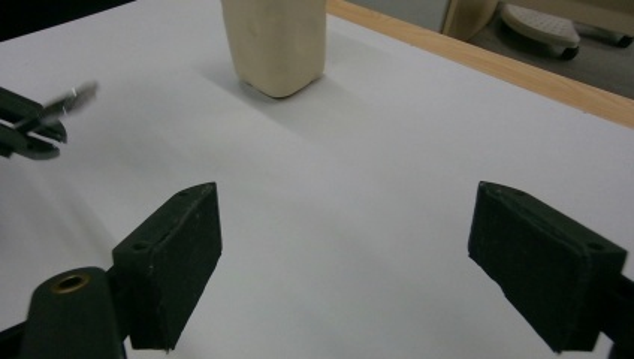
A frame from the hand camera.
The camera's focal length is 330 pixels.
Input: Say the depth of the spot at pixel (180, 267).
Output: around 7.3 centimeters
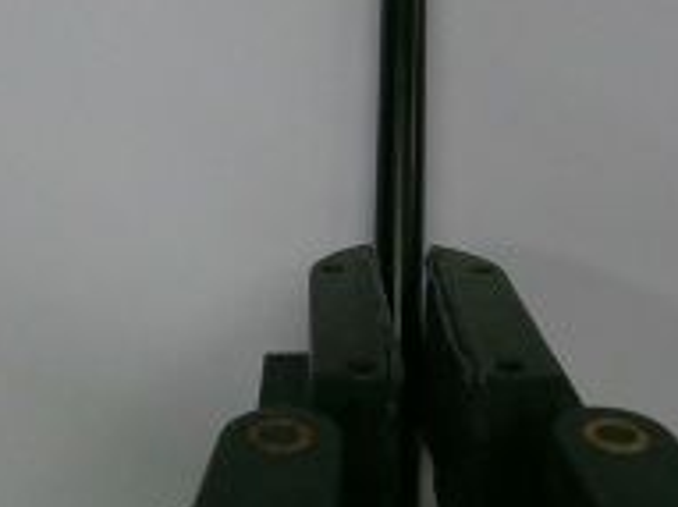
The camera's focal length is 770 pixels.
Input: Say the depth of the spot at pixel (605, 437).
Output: around 6.5 centimeters
